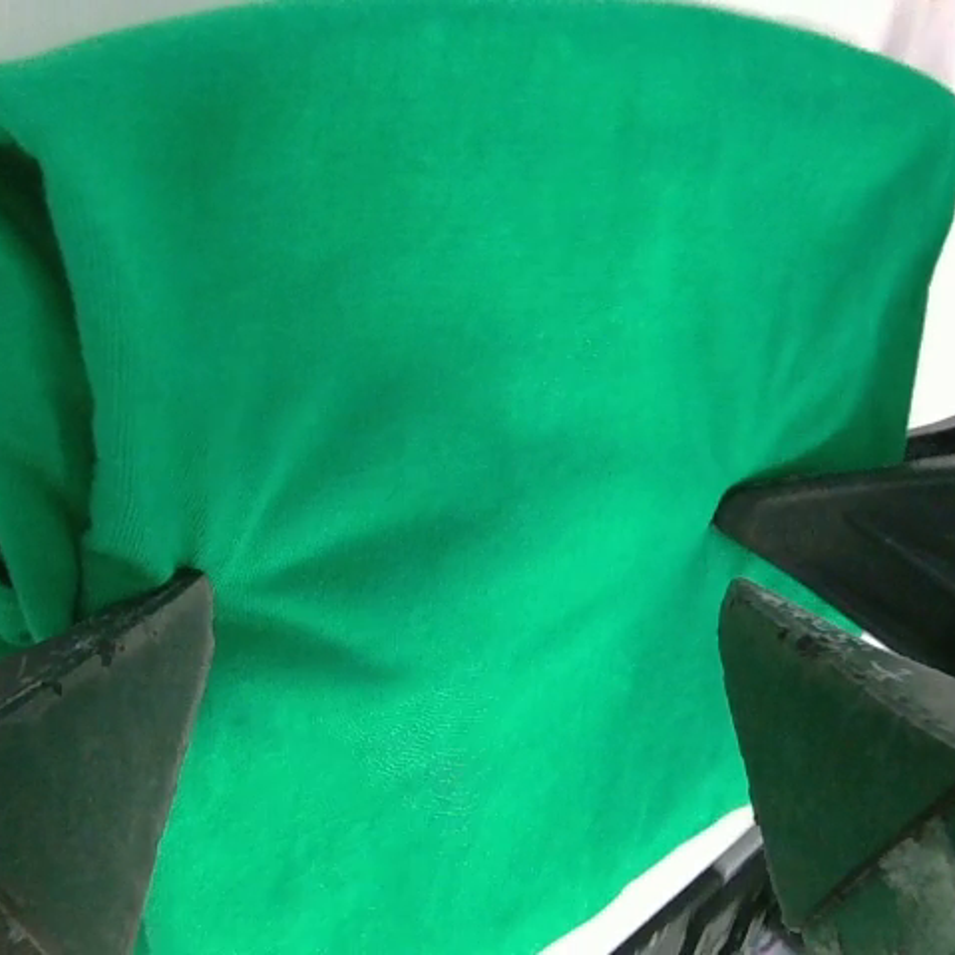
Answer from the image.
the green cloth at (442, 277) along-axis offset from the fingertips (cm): 5
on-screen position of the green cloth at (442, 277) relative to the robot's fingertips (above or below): above
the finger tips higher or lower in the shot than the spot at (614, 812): higher
